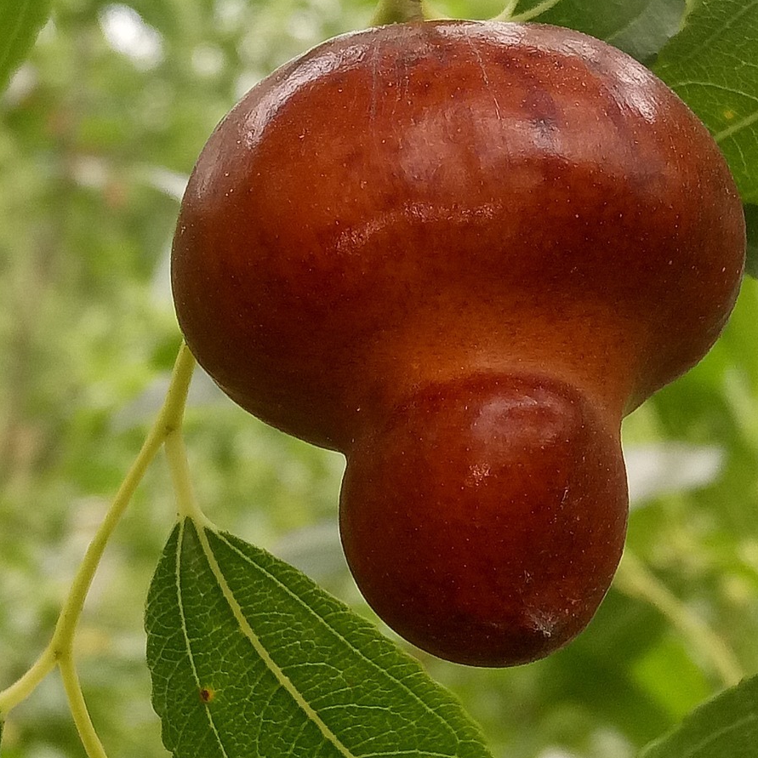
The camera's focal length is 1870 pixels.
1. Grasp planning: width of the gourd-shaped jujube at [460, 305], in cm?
Approx. 3.6cm.
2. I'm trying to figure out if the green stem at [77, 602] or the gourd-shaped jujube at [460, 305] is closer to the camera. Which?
The gourd-shaped jujube.
